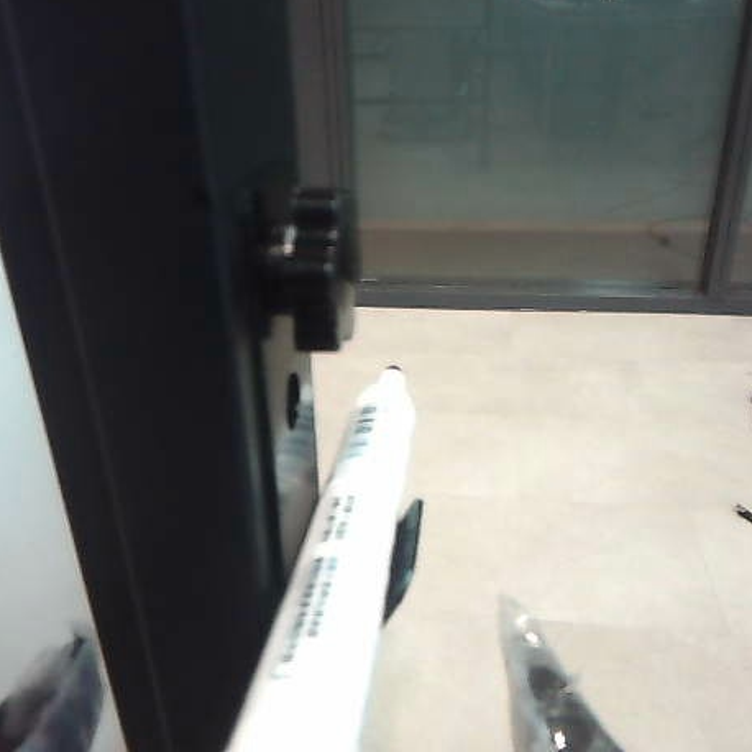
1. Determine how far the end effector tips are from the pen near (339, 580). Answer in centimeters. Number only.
1.4
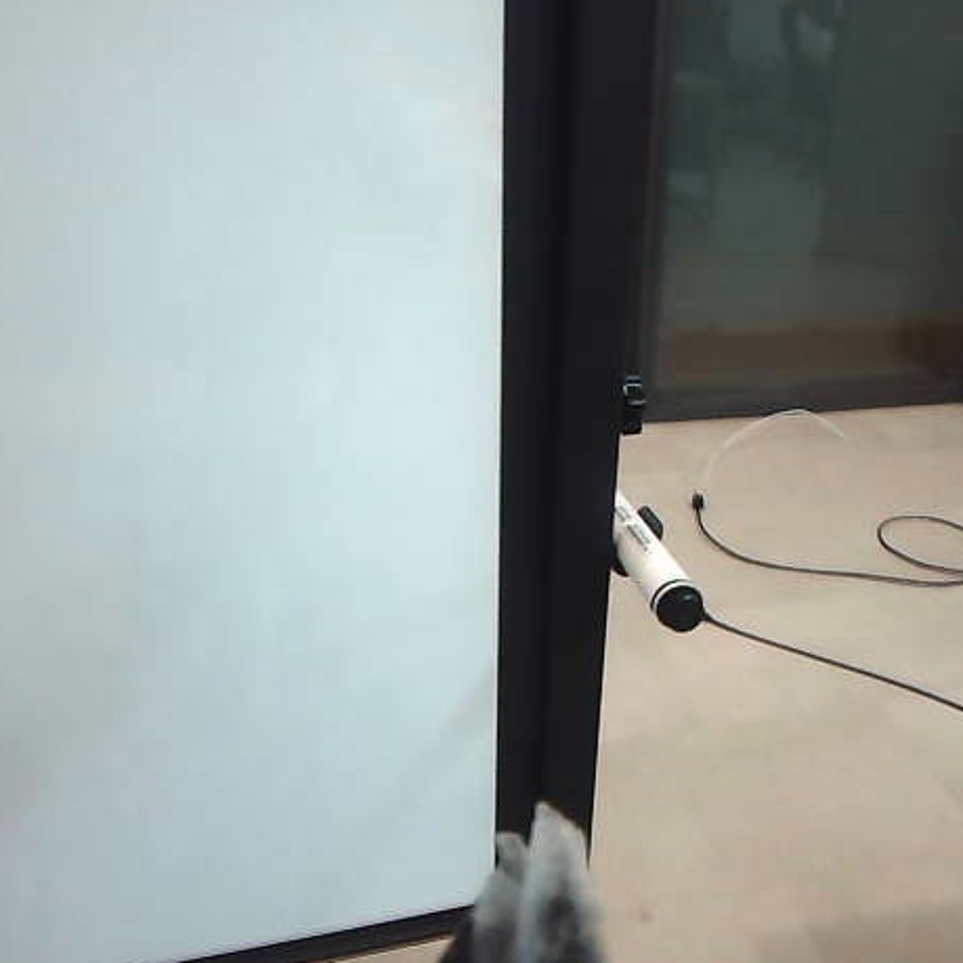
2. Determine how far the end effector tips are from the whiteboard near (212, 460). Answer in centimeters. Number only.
22.1
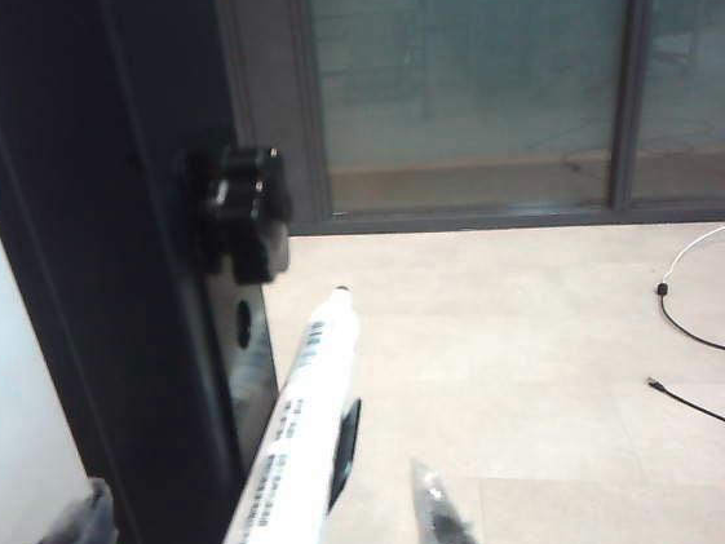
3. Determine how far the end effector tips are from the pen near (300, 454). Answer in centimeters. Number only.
1.2
